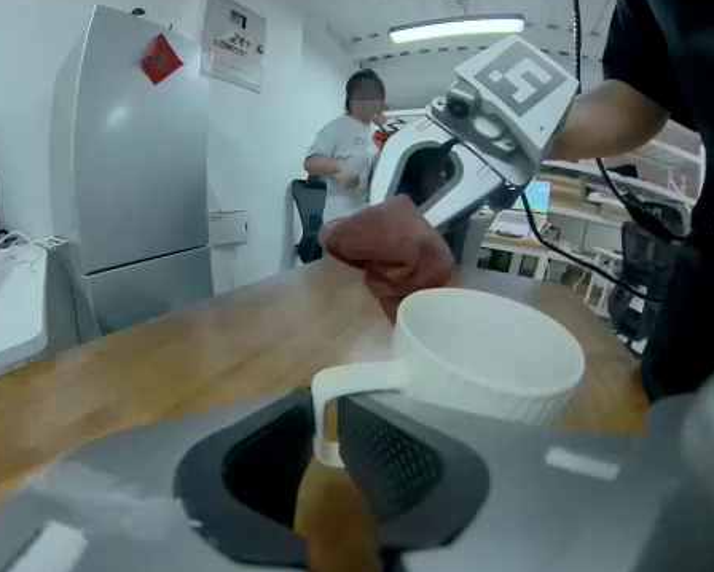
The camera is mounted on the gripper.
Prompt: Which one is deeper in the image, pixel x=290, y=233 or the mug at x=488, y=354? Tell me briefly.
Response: Between the mug at x=488, y=354 and pixel x=290, y=233, the more distant from the lens is pixel x=290, y=233.

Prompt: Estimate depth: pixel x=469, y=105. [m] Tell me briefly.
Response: Looking through the camera, pixel x=469, y=105 is about 0.147 m away.

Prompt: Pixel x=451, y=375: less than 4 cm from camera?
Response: no

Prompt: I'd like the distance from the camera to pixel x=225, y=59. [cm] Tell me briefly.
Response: Relative to the camera, pixel x=225, y=59 sits at a depth of 90.7 cm.

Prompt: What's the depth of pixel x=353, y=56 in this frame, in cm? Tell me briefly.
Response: Looking through the camera, pixel x=353, y=56 is about 219.6 cm away.

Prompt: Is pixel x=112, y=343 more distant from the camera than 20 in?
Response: no

